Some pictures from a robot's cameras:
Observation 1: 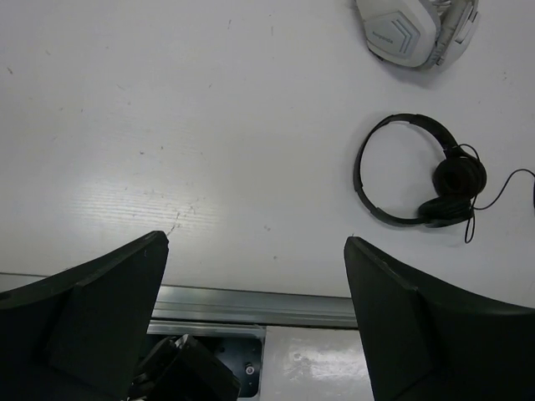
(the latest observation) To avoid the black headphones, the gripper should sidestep left.
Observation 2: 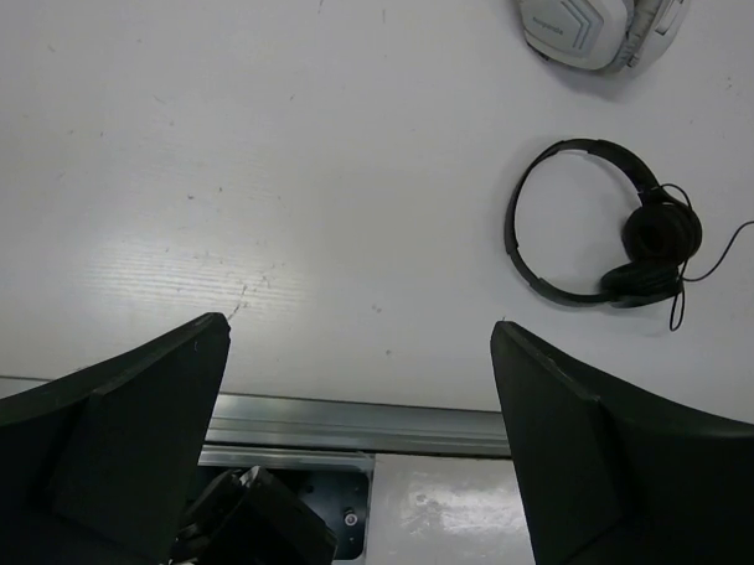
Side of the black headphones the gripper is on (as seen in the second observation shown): left
